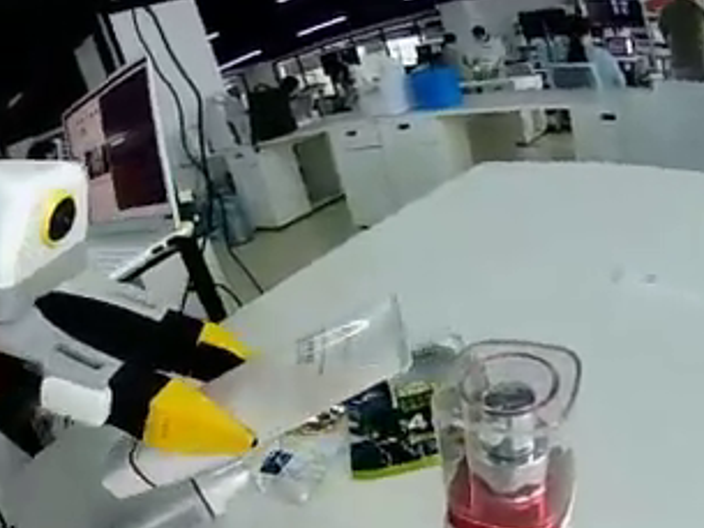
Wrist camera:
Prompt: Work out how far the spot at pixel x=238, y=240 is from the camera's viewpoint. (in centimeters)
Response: 378.0 centimeters

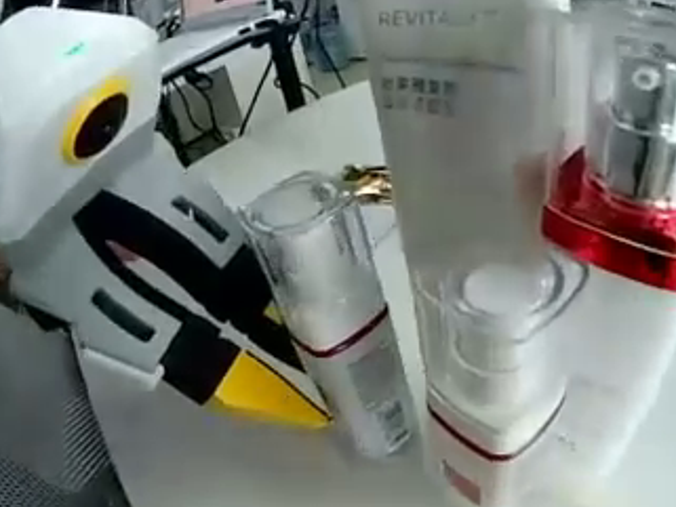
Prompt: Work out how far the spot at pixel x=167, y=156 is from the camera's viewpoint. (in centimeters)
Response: 17.3 centimeters

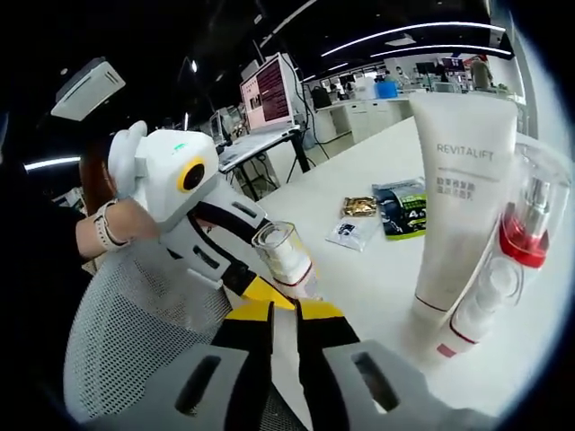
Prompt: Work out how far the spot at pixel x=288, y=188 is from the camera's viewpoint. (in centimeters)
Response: 49.8 centimeters

